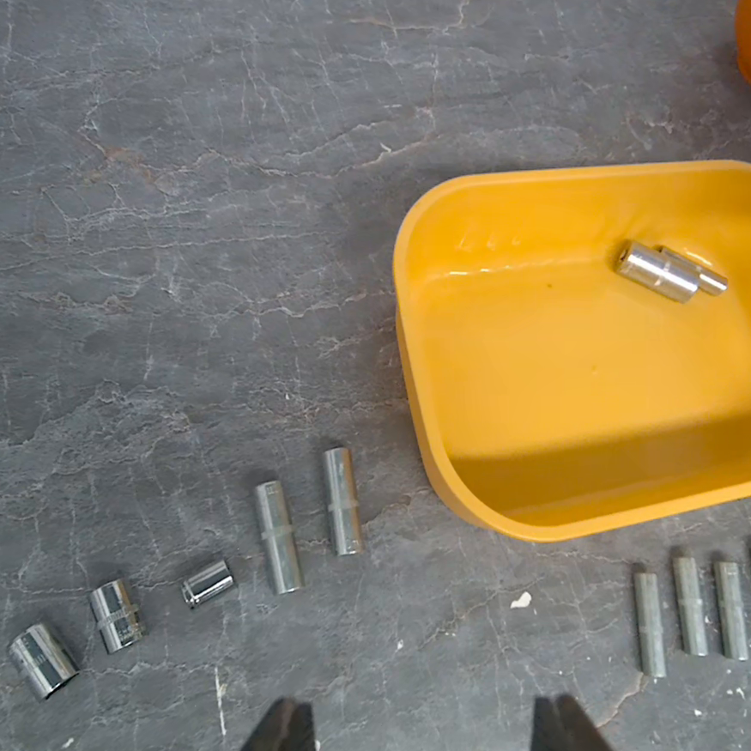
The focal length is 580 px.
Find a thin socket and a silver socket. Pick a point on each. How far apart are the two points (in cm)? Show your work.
Thin socket: at (269, 493), depth ~ 26.9 cm
Silver socket: at (40, 655), depth ~ 23.2 cm
Gap in the image plane ~ 9.9 cm
Depth gap = 26.9 - 23.2 = 3.7 cm
Straight-line distance = sqrt(gap in the image plane**2 + depth gap**2) = sqrt(9.9**2 + 3.7**2) = 10.6 cm
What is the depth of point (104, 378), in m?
0.28
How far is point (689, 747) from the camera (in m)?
0.29
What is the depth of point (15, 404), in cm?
26.9
